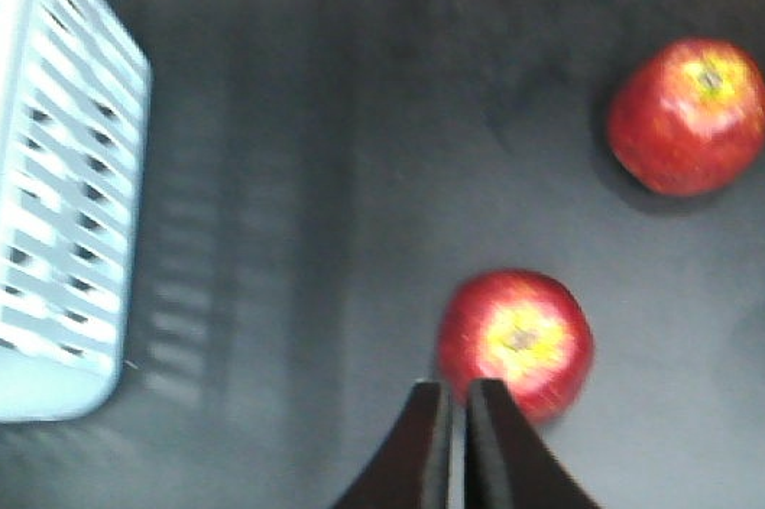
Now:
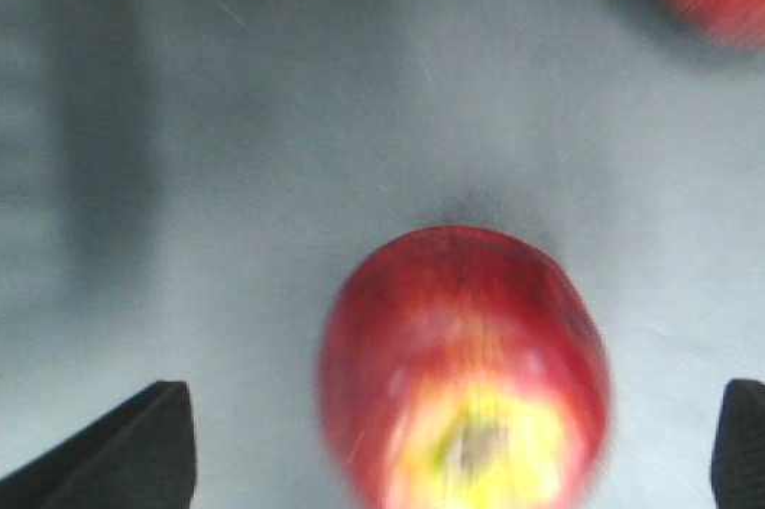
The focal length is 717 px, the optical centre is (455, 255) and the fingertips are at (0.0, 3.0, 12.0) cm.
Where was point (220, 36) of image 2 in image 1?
[394, 190]
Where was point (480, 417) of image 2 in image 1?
[523, 329]
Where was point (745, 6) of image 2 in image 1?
[657, 167]
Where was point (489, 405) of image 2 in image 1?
[528, 324]
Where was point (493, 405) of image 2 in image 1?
[531, 324]
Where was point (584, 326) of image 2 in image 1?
[578, 308]
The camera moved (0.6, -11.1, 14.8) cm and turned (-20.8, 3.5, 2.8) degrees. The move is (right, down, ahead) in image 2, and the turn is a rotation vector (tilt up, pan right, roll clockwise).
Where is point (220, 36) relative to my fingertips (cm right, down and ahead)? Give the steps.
Match in image 1: (394, 190)
Lens distortion: small
Corrected for the turn = (394, 190) rotated by (20.8, -3.5, -2.8) degrees = (330, -91)
Parallax in y = -91 - 36 = -127 px
Pixels from centre = -91 - 255 = -346 px
Depth = (focal length * move down - pixels from centre * move ahead) / parallax = (717 * (-11.1) - (-346) * 14.8) / (-127) = (-7958.7 - (-5120.8)) / (-127) = -2837.9 / (-127) = 22.3 cm
Right of the camera = (x - centre x) * depth / focal length = (220 - 455) * 22.3 / 717 = -7.3 cm
Down from the camera = (y - centre y) * depth / focal length = (36 - 255) * 22.3 / 717 = -6.8 cm
Offset = (right, down, depth) - fingertips = (-7.3, -6.8, 22.3) - (0.0, 3.0, 12.0) = (-7.3, -9.8, 10.3) cm
Between the fingers? no
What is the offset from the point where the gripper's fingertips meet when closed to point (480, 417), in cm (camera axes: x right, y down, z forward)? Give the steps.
Match in image 1: (523, 329)
Lens distortion: small
Corrected for the turn = (523, 329) rotated by (20.8, -3.5, -2.8) degrees = (477, 62)
Parallax in y = 62 - 417 = -355 px
Pixels from centre = 62 - 255 = -193 px
Depth = (focal length * move down - pixels from centre * move ahead) / parallax = (717 * (-11.1) - (-193) * 14.8) / (-355) = (-7958.7 - (-2856.4)) / (-355) = -5102.3 / (-355) = 14.4 cm
Right of the camera = (x - centre x) * depth / focal length = (480 - 455) * 14.4 / 717 = 0.5 cm
Down from the camera = (y - centre y) * depth / focal length = (417 - 255) * 14.4 / 717 = 3.3 cm
Offset = (right, down, depth) - fingertips = (0.5, 3.3, 14.4) - (0.0, 3.0, 12.0) = (0.5, 0.3, 2.4) cm
Between the fingers? no
